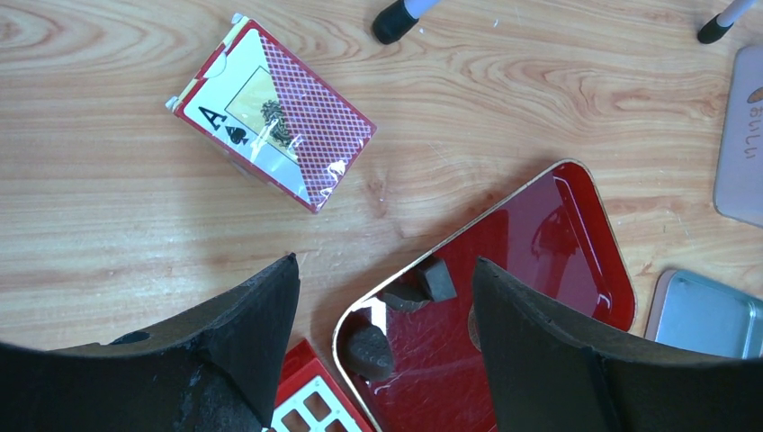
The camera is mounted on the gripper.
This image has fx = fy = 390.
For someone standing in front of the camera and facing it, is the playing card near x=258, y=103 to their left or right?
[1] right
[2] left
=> [1] right
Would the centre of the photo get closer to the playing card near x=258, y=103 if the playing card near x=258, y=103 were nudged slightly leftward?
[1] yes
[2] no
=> [2] no
